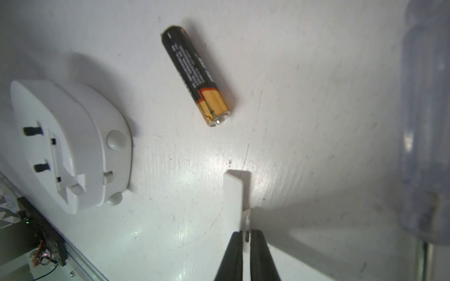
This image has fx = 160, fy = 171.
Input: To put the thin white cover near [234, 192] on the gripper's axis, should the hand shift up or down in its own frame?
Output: up
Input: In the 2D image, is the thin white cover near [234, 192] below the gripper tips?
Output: no
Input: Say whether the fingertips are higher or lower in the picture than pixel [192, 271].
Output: higher
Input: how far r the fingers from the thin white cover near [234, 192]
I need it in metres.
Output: 0.024 m
